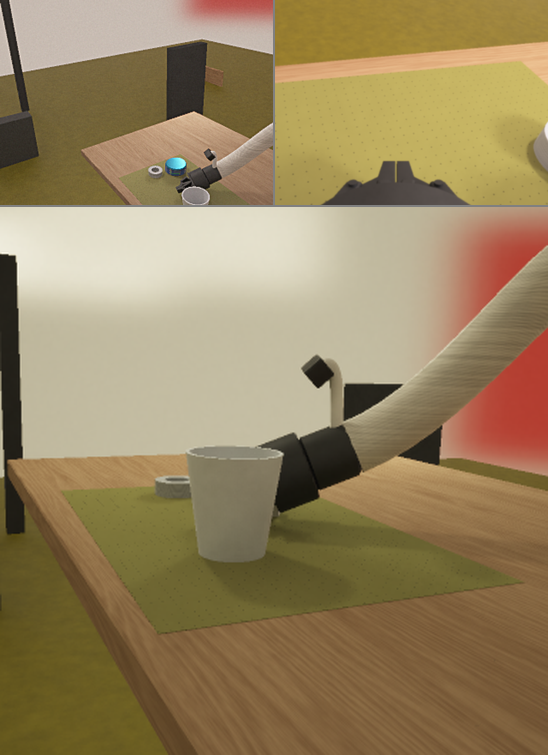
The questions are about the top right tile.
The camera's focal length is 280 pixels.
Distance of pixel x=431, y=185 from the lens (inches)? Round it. 5 in
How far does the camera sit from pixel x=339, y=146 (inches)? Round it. 8 in
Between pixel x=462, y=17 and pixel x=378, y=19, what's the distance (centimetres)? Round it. 74 cm
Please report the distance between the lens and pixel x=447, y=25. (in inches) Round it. 88 in
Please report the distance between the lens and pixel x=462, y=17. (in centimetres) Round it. 240 cm
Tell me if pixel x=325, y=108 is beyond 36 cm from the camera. no
